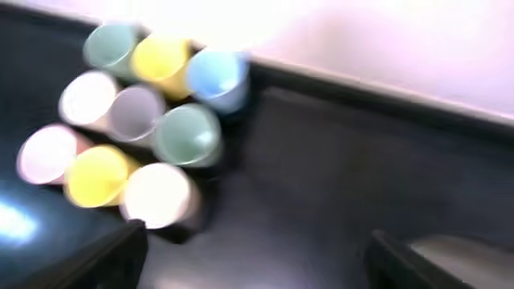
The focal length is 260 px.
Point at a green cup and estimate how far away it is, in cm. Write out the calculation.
Location: (186, 137)
Edges: (152, 135), (220, 135)
Size in the image = 220 − 152 = 68 px
True size ≈ 8.2 cm
Depth = focal length × true size / size in the image = 260 × 8.2 / 68 = 31.4 cm
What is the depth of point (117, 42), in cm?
38.4
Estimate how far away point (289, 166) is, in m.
0.379
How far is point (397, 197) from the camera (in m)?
0.351
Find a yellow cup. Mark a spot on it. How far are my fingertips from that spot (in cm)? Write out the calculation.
Where the fingertips would meet: at (257, 240), depth ≈ 9.7 cm
Yellow cup: at (102, 168), depth ≈ 33.5 cm
Forward = object depth − fingertip depth = 33.5 − 9.7 = 23.8 cm
Right of the fingertips ≈ -19.7 cm
Down from the fingertips ≈ -0.7 cm
Total distance = √(forward² + right² + down²) = √(23.8² + (-19.7)² + (-0.7)²) = 30.9 cm
